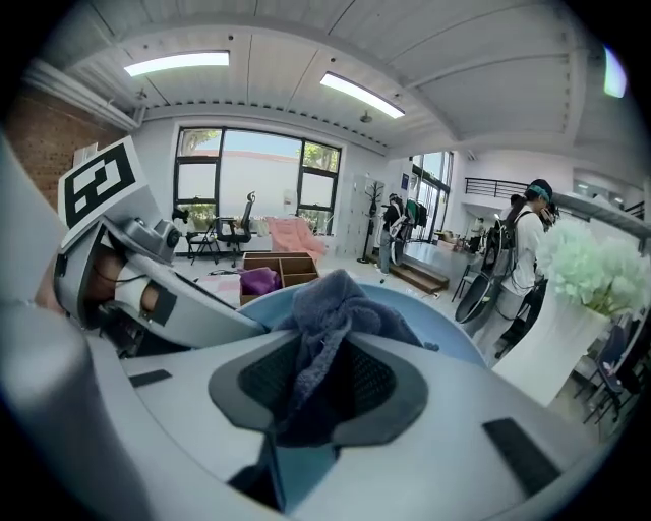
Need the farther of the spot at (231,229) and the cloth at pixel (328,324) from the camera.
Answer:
The spot at (231,229).
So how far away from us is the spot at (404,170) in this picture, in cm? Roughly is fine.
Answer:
369 centimeters.
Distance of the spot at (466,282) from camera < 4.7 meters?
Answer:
Yes.
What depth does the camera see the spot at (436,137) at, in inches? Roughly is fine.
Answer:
81 inches.
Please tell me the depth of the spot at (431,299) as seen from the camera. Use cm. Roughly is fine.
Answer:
193 centimeters.
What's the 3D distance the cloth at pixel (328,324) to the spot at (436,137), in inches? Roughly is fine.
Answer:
146 inches.
